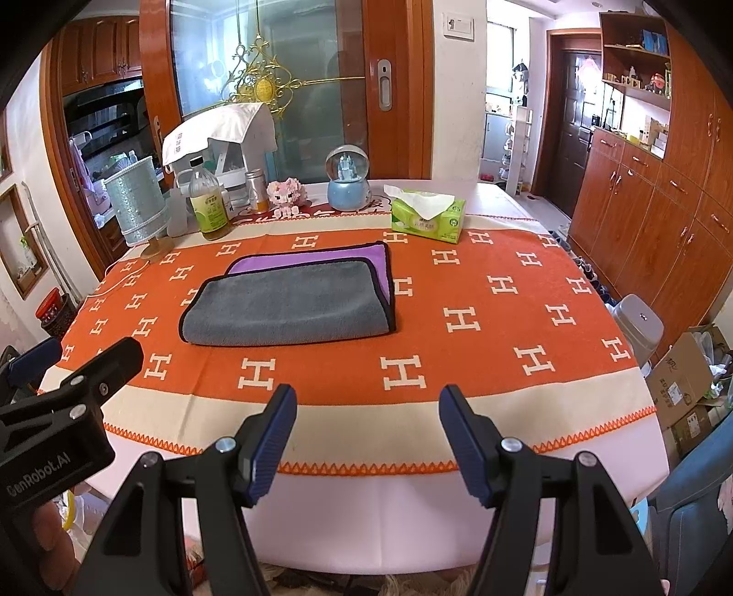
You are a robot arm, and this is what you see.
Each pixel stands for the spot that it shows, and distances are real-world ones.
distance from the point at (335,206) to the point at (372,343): 40.1 cm.
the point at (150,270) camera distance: 50.7 cm.
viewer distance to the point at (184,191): 58.9 cm.
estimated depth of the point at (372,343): 34.5 cm.
